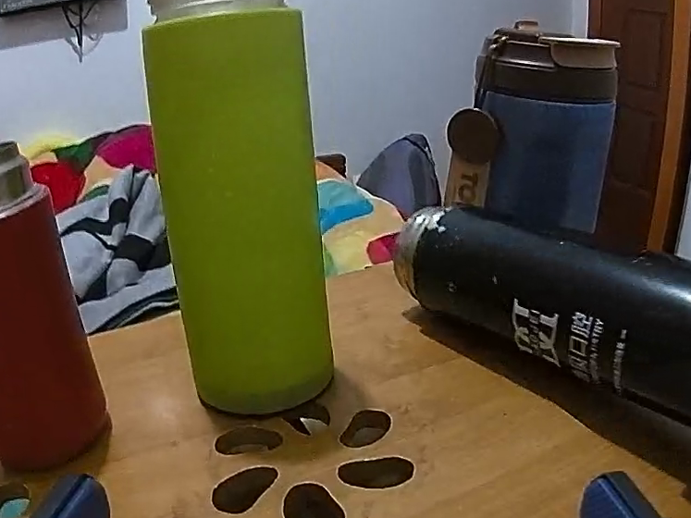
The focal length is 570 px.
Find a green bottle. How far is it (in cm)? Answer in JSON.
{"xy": [225, 45], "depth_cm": 17.2}
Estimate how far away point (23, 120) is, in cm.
148.9
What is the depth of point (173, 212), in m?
0.21
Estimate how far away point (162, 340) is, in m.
0.30
